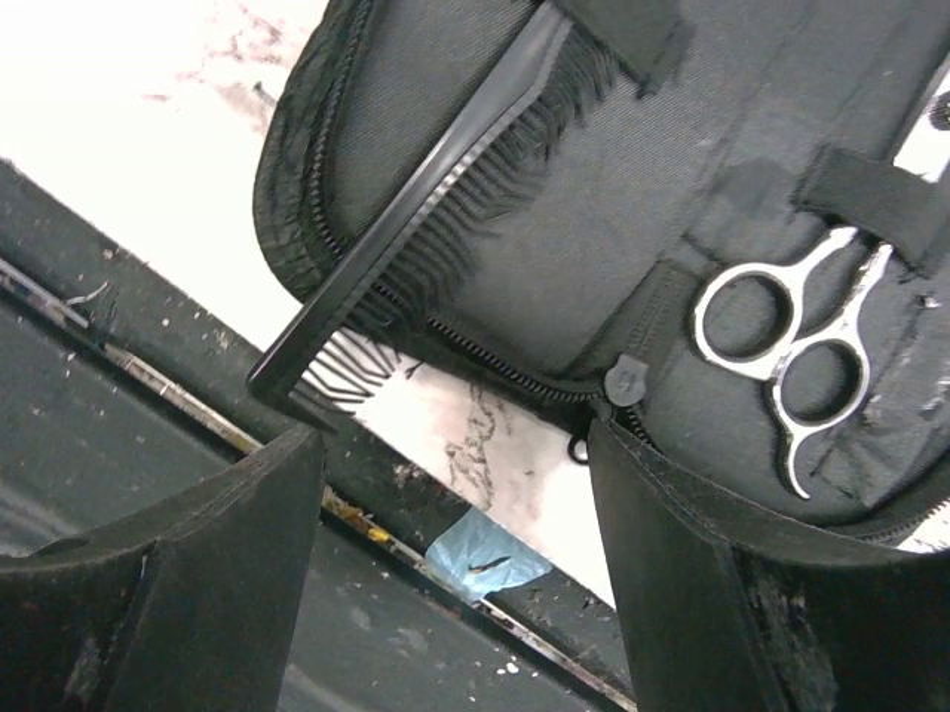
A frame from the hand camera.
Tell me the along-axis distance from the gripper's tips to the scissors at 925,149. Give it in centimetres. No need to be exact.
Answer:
4 centimetres.
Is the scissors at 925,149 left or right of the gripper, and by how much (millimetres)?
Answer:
Right 112 millimetres.
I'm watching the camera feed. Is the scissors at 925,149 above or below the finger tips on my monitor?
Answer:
Above.
